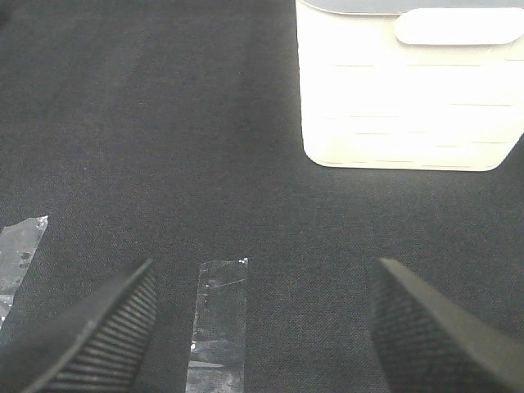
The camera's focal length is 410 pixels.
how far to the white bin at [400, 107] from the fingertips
0.280 meters
